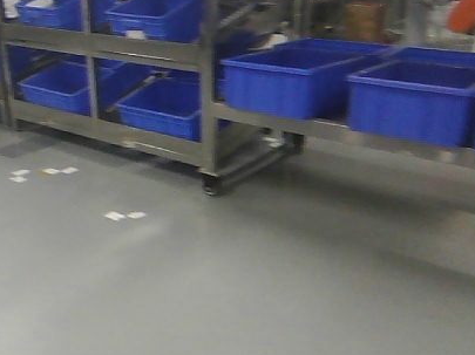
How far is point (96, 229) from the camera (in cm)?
215.0
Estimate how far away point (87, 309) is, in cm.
167.7
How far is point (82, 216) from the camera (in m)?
2.192
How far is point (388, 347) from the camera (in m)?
1.477
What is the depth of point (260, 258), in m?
1.910
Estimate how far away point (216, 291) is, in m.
1.725
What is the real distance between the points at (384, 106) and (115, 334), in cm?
103.8
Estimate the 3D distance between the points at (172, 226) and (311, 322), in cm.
71.5
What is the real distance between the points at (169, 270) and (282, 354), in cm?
54.1
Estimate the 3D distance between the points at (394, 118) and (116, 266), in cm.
98.3
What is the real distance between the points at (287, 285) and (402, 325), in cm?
34.4
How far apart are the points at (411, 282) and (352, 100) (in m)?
0.589
